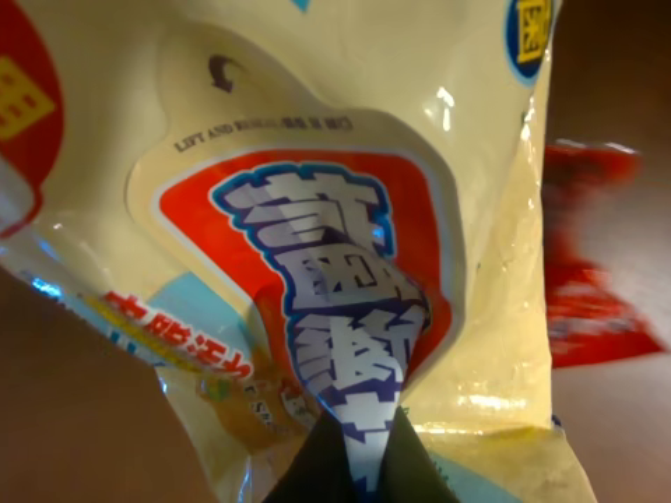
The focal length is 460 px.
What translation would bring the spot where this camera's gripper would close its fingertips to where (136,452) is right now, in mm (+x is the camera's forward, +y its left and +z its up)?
(222, 141, -102)

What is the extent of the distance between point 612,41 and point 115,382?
416 mm

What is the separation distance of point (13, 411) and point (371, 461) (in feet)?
1.114

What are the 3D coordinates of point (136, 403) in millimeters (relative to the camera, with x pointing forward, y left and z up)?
(315, 134, -103)

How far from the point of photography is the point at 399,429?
0.244 feet

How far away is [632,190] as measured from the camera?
0.997 ft

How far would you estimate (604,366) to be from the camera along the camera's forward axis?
31.0cm

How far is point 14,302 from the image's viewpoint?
31.5 centimetres

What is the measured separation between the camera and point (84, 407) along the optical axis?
1.036 feet

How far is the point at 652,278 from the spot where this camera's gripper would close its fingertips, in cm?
30.5

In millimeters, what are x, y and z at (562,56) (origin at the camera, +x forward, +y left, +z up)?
(304, -158, 135)

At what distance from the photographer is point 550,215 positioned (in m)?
0.306

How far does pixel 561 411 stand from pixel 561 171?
0.170 m

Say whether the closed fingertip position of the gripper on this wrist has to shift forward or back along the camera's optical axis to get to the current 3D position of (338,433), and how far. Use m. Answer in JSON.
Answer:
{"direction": "back", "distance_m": 0.022}

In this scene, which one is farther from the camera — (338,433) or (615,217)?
(615,217)

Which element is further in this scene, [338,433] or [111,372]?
[111,372]

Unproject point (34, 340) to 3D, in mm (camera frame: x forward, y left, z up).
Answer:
(315, 202, -60)

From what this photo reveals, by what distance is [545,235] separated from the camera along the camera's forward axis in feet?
1.004

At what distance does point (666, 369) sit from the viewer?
1.016ft

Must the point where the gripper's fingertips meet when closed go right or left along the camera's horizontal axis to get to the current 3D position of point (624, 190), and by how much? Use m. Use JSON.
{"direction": "right", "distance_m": 0.197}

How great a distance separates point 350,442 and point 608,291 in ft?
0.994

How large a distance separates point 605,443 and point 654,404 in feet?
0.149

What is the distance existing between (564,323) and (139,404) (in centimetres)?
29.8

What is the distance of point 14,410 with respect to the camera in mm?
317
